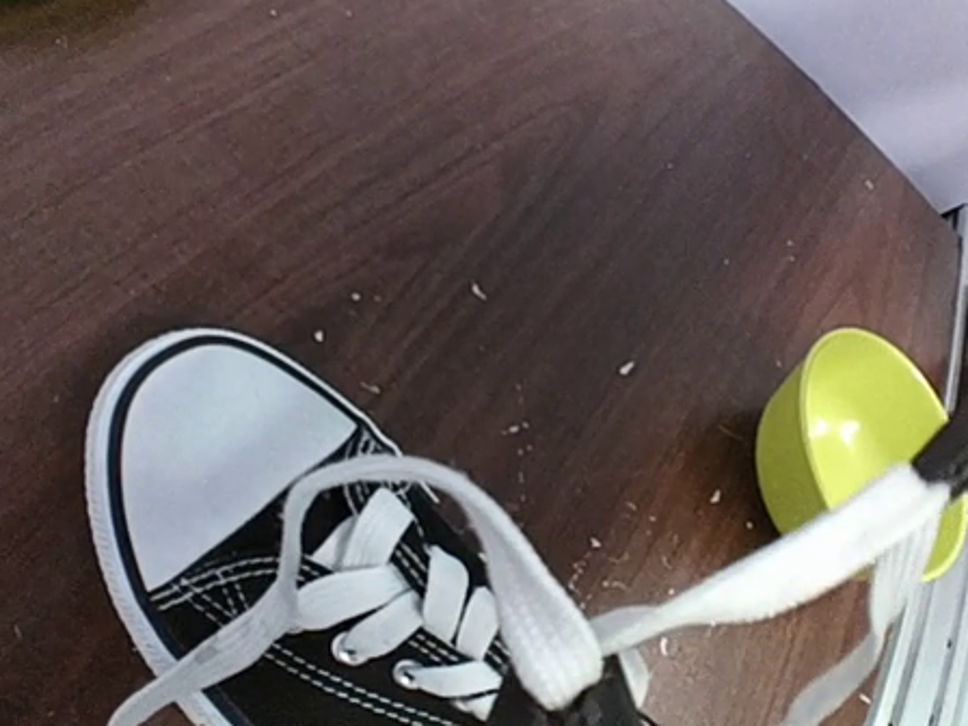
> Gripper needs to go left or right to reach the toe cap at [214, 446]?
left
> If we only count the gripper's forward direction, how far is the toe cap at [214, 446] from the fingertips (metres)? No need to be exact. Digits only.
0.07
